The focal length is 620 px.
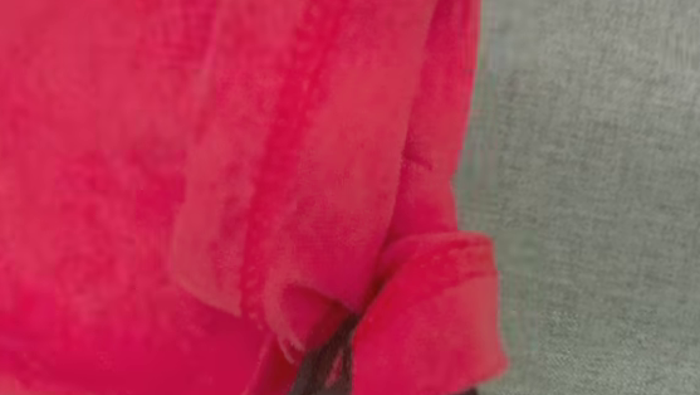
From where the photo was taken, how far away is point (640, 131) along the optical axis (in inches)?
5.75

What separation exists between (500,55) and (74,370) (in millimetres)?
123

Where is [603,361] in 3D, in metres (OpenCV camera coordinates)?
(0.062, 0.040, 0.147)

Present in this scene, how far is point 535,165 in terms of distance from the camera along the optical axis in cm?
14.7

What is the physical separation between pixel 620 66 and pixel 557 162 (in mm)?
28

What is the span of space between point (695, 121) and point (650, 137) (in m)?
0.012

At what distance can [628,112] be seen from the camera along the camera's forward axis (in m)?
0.146

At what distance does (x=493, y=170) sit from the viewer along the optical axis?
0.481 feet

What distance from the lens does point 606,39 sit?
14.6 centimetres

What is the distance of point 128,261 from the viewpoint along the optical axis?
137mm

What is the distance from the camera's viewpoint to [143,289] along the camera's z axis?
13.7 centimetres

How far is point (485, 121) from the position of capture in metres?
0.146

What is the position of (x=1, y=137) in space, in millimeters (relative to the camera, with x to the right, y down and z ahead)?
(-78, -13, 139)

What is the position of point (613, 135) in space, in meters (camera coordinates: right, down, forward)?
(0.064, -0.015, 0.146)

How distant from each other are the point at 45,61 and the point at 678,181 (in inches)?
5.75

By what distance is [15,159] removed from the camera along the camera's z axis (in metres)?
0.140
